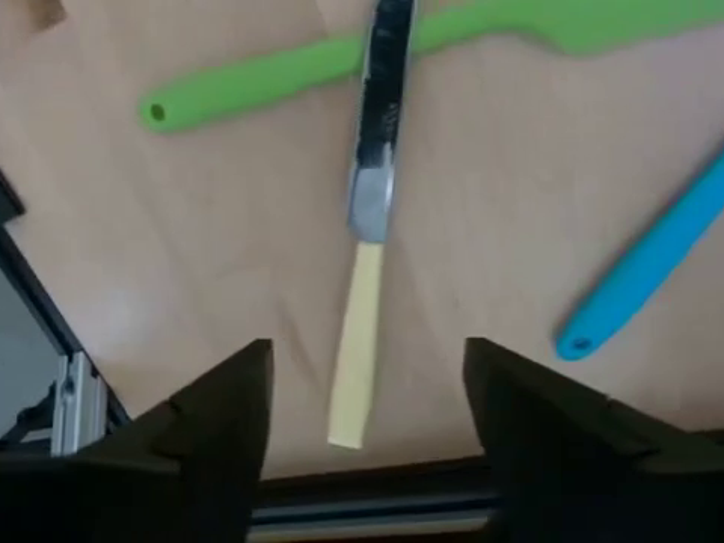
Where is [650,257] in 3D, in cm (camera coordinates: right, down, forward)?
(10.2, -0.5, 18.2)

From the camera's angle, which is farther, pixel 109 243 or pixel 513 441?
pixel 109 243

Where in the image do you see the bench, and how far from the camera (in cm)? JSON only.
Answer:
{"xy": [516, 227], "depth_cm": 19.3}

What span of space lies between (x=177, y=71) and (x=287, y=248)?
0.08 metres

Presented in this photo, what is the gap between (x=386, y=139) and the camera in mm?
176

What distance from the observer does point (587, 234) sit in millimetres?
191

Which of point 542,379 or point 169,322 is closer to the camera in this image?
point 542,379

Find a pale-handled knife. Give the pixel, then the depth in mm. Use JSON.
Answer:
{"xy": [362, 248], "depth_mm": 203}

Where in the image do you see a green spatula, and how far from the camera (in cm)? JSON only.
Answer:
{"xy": [441, 36], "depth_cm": 16.4}

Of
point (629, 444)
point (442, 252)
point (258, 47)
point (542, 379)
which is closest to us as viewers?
point (629, 444)

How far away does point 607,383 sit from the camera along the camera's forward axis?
219mm

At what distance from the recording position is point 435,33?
0.16 meters

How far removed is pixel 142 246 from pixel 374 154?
12.1 centimetres

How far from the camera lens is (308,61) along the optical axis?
0.17m

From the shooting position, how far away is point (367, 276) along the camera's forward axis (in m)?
0.21

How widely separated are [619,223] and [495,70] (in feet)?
0.24

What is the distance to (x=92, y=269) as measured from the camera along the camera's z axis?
9.27 inches

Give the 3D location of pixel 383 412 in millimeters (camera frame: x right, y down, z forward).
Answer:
(10, 70, 246)

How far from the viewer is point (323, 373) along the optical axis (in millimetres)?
243

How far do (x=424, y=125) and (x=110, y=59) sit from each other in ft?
0.41
